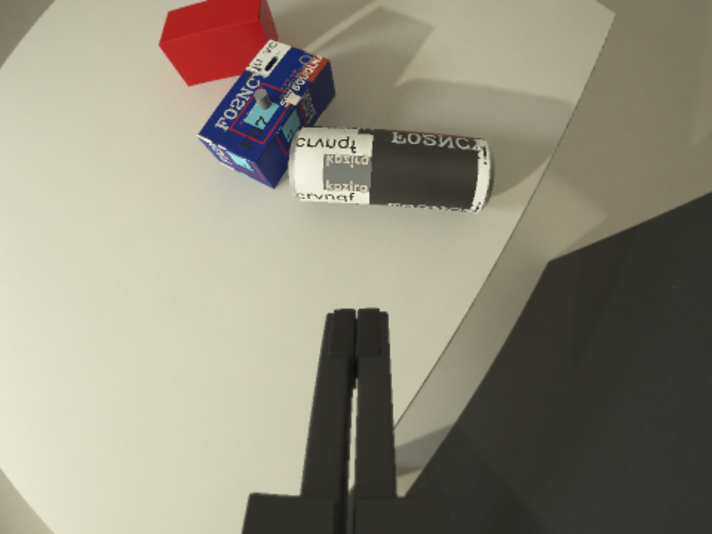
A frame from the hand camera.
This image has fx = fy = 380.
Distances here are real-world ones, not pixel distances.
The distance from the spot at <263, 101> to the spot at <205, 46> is 95 millimeters.
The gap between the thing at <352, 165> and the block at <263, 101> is 6 millimeters.
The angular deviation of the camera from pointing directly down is 9 deg.
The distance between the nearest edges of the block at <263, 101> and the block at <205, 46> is 9 millimeters.
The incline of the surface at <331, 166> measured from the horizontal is 27 deg.
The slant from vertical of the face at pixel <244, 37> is 0 deg.
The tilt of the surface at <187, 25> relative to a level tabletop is 0 deg.
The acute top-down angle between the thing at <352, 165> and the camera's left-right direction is 4 deg.
